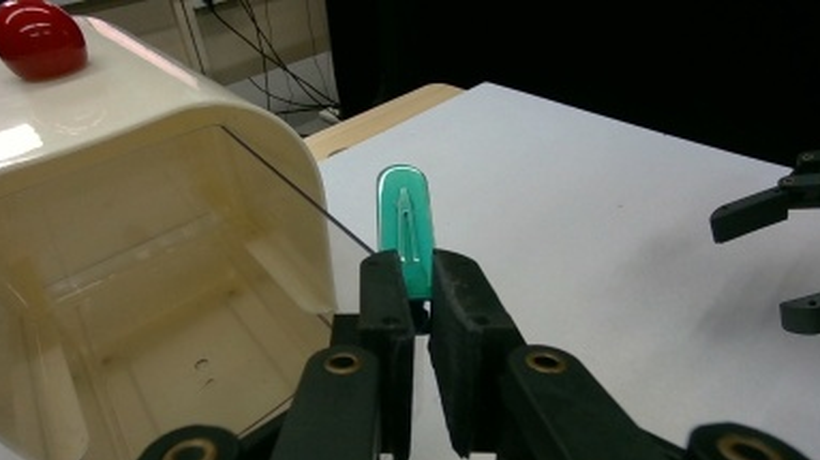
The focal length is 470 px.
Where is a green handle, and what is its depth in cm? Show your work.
Location: (407, 230)
Edges: (380, 233), (431, 233)
Apparent size = 431 − 380 = 51 px
Actual size ≈ 1.4 cm
Depth = focal length × actual size / apparent size = 470 × 1.4 / 51 = 12.9 cm
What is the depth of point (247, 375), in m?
0.290
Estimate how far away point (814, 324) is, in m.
0.229
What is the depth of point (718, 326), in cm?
31.5
